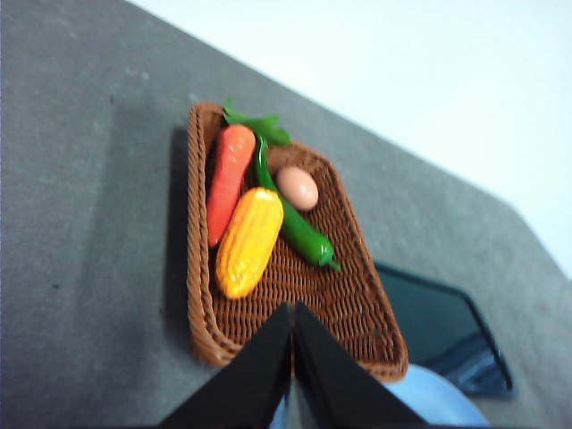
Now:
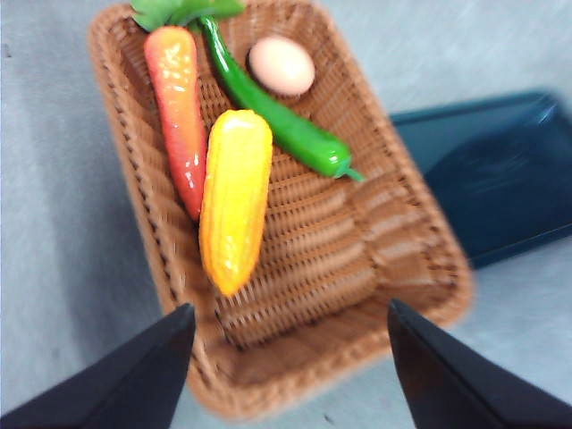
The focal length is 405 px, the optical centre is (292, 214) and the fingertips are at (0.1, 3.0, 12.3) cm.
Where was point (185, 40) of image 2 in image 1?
[251, 139]
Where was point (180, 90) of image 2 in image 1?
[236, 164]
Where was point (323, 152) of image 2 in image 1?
[314, 241]
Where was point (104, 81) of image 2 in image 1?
[195, 133]
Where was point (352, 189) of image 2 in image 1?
[326, 281]
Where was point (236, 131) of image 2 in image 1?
[262, 199]
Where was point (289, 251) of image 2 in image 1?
[270, 301]
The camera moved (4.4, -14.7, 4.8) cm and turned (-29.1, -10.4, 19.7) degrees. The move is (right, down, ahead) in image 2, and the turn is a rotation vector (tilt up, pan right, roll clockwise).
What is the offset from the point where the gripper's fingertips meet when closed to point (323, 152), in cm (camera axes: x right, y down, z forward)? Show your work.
Match in image 1: (314, 241)
Lens distortion: small
Corrected for the turn = (314, 241) rotated by (29.1, 10.4, -19.7) degrees = (366, -1)
Parallax in y = -1 - 152 = -153 px
Pixels from centre = -1 - 214 = -215 px
Depth = (focal length * move down - pixels from centre * move ahead) / parallax = (405 * (-14.7) - (-215) * 4.8) / (-153) = (-5953.5 - (-1032)) / (-153) = -4921.5 / (-153) = 32.2 cm
Right of the camera = (x - centre x) * depth / focal length = (323 - 292) * 32.2 / 405 = 2.5 cm
Down from the camera = (y - centre y) * depth / focal length = (152 - 214) * 32.2 / 405 = -4.9 cm
Offset = (right, down, depth) - fingertips = (2.5, -4.9, 32.2) - (0.1, 3.0, 12.3) = (2.4, -7.9, 19.9) cm
Is that point where the fingertips would close? no
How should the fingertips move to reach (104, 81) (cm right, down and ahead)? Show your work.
Match in image 1: (195, 133)
Lens distortion: small
Corrected for the turn = (195, 133) rotated by (29.1, 10.4, -19.7) degrees = (190, -79)
Parallax in y = -79 - 81 = -160 px
Pixels from centre = -79 - 214 = -293 px
Depth = (focal length * move down - pixels from centre * move ahead) / parallax = (405 * (-14.7) - (-293) * 4.8) / (-160) = (-5953.5 - (-1406.4)) / (-160) = -4547.1 / (-160) = 28.4 cm
Right of the camera = (x - centre x) * depth / focal length = (104 - 292) * 28.4 / 405 = -13.2 cm
Down from the camera = (y - centre y) * depth / focal length = (81 - 214) * 28.4 / 405 = -9.3 cm
Offset = (right, down, depth) - fingertips = (-13.2, -9.3, 28.4) - (0.1, 3.0, 12.3) = (-13.3, -12.3, 16.1) cm
Is that point where the fingertips would close? no
